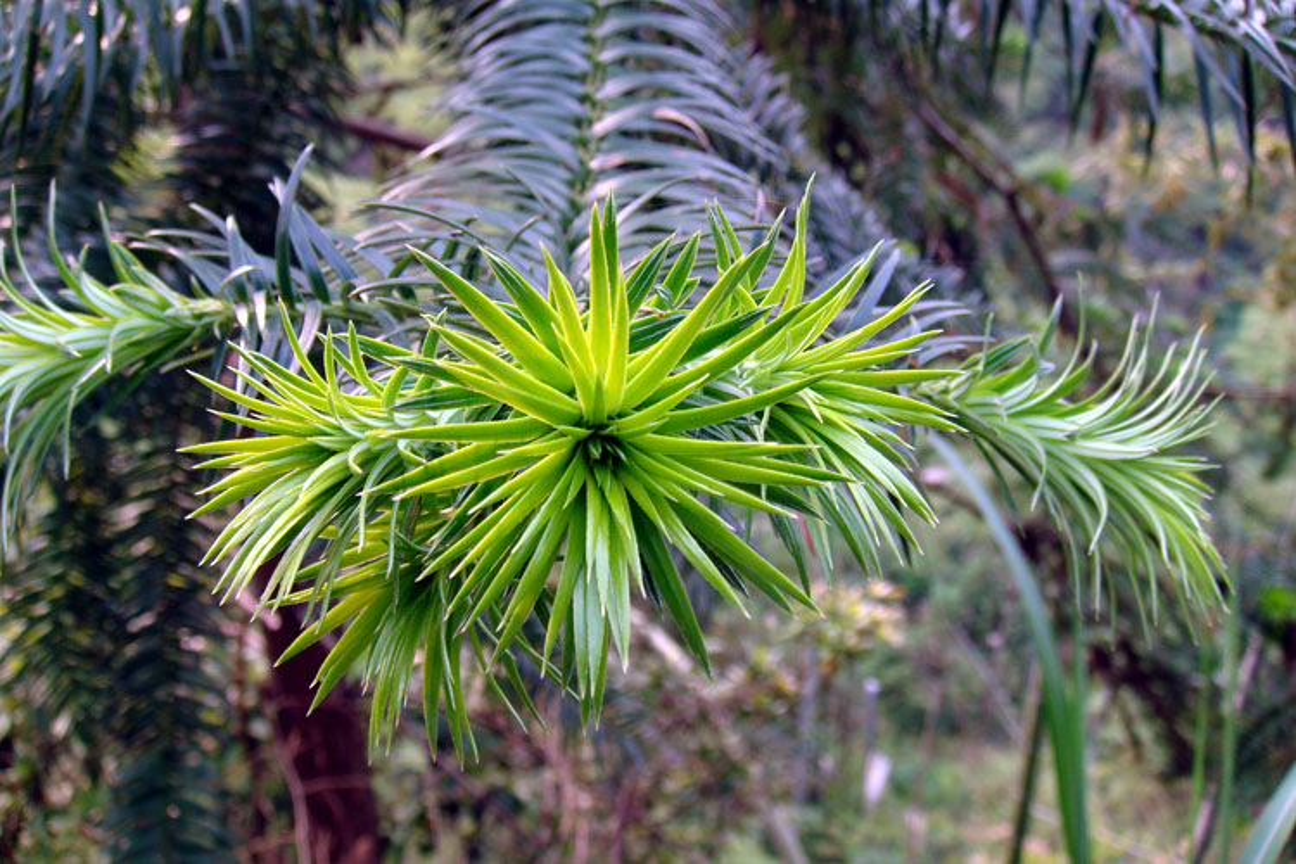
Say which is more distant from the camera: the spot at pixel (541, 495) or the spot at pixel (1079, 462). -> The spot at pixel (1079, 462), I'd say.
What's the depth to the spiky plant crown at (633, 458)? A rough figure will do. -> 249 millimeters from the camera.
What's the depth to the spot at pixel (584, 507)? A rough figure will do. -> Looks like 254 millimeters.
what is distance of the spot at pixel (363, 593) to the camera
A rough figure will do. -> It's about 285 millimeters away.
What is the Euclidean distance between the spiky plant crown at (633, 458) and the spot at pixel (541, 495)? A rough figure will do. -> Roughly 23 millimeters in a straight line.
